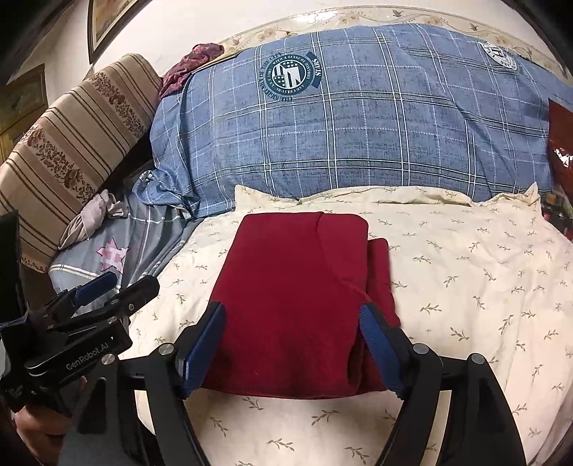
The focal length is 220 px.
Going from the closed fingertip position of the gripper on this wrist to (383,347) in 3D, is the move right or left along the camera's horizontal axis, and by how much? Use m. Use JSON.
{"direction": "right", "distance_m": 0.039}

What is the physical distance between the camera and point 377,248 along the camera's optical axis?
0.278m

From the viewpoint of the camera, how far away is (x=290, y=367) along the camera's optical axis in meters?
0.152

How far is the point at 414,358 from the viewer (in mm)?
67

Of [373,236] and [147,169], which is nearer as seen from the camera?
[373,236]

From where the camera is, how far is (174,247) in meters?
0.483

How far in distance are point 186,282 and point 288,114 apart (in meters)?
0.411

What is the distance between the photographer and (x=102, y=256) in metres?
0.382

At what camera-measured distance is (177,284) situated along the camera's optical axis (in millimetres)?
341

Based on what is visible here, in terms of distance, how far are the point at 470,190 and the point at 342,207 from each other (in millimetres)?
293

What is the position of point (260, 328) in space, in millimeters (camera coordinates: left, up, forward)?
(26, -74, 184)

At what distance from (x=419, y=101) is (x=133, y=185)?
0.804 meters

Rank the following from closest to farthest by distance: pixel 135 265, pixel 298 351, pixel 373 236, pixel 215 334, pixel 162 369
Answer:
1. pixel 162 369
2. pixel 215 334
3. pixel 298 351
4. pixel 373 236
5. pixel 135 265

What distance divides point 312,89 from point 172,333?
53.7 centimetres

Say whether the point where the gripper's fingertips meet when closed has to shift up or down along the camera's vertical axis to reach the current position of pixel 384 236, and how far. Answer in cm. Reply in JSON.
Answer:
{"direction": "up", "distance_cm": 4.9}

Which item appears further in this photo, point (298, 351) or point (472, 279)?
point (472, 279)

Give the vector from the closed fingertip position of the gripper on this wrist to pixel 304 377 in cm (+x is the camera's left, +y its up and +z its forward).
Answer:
(-1.0, -6.3, 1.3)

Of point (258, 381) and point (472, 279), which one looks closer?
point (258, 381)

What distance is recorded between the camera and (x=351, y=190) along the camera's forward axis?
0.439 meters

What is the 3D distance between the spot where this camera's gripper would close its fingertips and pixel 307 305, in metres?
0.066

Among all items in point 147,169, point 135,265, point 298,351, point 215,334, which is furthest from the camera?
point 147,169

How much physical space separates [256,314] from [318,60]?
52.1 centimetres

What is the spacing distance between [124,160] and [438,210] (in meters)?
0.867

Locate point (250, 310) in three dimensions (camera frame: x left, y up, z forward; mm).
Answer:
(38, -63, 202)

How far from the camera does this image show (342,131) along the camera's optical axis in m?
0.413

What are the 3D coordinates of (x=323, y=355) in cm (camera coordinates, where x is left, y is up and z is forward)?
(-2.5, -8.5, 15.2)

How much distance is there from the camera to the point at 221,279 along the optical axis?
248 mm
